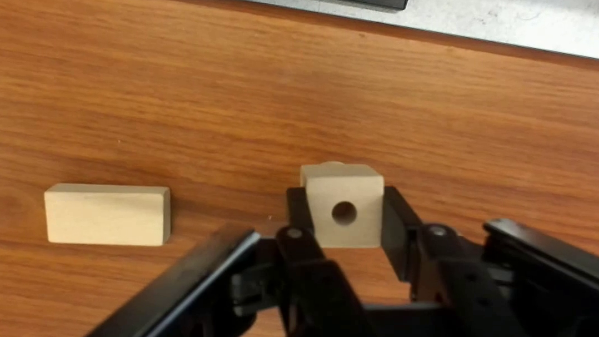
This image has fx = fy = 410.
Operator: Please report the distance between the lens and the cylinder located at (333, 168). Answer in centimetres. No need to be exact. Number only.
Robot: 18
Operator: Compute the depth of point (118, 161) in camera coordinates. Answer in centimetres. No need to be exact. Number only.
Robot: 22
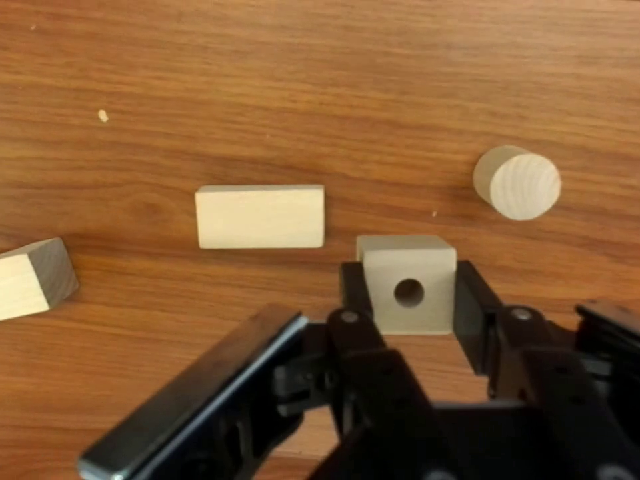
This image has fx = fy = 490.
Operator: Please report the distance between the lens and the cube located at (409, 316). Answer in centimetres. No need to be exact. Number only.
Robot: 17
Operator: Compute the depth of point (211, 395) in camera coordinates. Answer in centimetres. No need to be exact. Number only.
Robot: 10
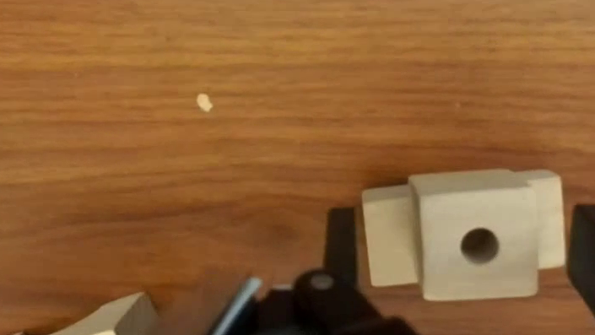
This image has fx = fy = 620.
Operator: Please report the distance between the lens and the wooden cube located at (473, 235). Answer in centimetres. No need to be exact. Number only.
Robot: 17
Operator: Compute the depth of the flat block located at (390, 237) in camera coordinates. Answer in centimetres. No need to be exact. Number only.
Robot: 19
